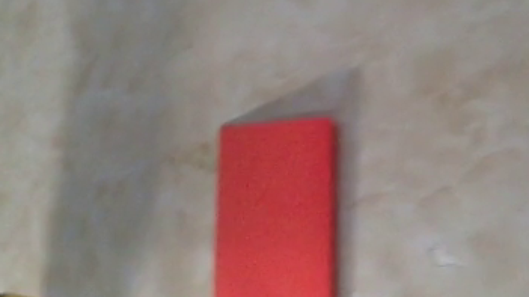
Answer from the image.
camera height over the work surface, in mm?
220

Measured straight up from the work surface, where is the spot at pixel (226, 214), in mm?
0

